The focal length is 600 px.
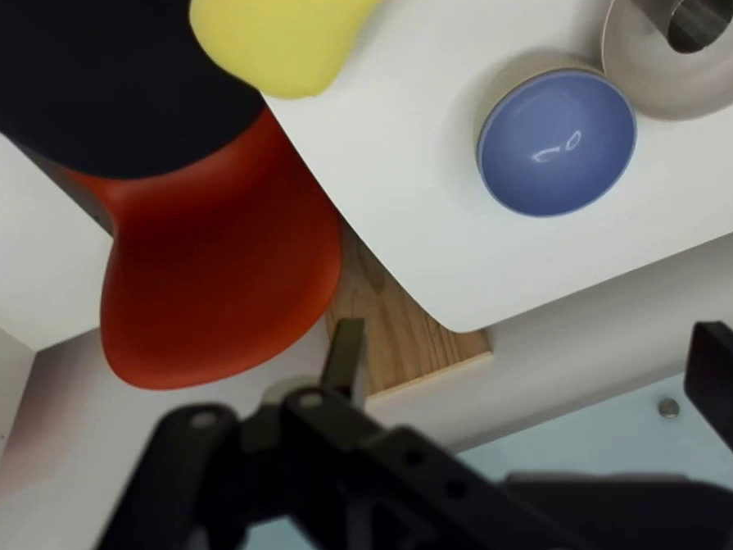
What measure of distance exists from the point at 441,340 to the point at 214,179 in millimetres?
455

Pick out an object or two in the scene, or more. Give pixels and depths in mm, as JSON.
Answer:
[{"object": "round bowl", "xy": [559, 145], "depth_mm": 609}, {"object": "orange-red chair", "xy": [218, 288], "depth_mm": 899}, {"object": "white table", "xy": [416, 166], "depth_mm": 665}, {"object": "tapered steel cup", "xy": [684, 11], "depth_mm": 472}]

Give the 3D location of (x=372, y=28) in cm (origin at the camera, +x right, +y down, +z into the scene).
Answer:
(0.6, -22.6, 55.2)

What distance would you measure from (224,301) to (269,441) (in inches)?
31.07

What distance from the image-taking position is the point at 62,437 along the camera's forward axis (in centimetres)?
123.0

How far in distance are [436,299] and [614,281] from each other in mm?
300

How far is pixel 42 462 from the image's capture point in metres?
1.22

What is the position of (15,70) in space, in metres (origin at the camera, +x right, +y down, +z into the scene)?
(-0.473, -0.277, 0.857)

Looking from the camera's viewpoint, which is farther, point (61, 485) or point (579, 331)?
point (61, 485)

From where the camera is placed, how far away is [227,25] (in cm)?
46.3

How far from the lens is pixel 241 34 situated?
46.7 centimetres

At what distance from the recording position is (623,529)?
3.26 inches

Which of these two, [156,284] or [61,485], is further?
[61,485]

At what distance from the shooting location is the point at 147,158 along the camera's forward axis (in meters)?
0.98

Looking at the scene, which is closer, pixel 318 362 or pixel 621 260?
pixel 621 260

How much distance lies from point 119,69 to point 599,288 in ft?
2.54

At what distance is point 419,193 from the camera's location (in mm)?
691

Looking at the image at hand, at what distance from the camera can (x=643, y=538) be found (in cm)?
8.1
